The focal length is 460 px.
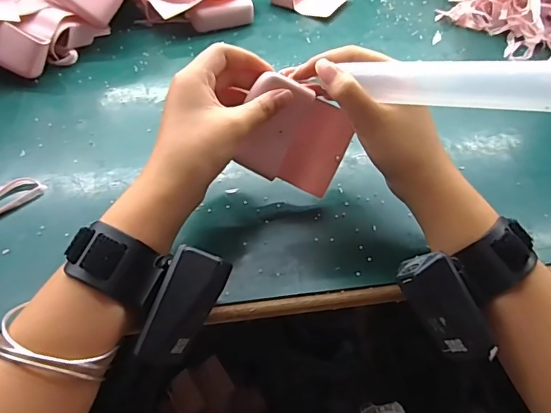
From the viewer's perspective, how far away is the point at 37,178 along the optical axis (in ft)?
1.228

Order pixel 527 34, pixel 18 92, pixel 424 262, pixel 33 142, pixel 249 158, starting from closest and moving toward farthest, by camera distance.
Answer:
1. pixel 424 262
2. pixel 249 158
3. pixel 33 142
4. pixel 18 92
5. pixel 527 34

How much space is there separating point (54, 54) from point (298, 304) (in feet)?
1.167

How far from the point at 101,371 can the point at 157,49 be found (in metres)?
0.357

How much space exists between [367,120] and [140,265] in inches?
6.55

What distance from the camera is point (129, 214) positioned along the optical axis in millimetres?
274

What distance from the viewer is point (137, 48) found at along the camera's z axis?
50.2 cm

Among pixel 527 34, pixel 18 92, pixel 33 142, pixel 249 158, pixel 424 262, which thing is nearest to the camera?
pixel 424 262

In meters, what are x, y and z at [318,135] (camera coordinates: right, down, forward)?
(0.033, -0.055, 0.361)

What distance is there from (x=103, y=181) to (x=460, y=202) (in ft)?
0.894

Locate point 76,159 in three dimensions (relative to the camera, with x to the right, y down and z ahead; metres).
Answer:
(-0.168, -0.040, 0.392)

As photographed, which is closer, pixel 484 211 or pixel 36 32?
pixel 484 211

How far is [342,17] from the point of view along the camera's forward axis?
22.32 inches

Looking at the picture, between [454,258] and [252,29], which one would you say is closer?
[454,258]

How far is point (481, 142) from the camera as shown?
424 mm

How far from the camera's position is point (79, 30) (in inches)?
18.56

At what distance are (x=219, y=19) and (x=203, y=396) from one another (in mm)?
537

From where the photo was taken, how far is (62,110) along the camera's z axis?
429 mm

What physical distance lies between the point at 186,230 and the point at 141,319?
0.095 metres

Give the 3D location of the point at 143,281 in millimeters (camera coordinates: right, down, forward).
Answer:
(-77, 44, 272)

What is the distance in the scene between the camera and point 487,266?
0.947 ft

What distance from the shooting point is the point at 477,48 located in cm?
53.5

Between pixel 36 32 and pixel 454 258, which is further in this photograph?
pixel 36 32
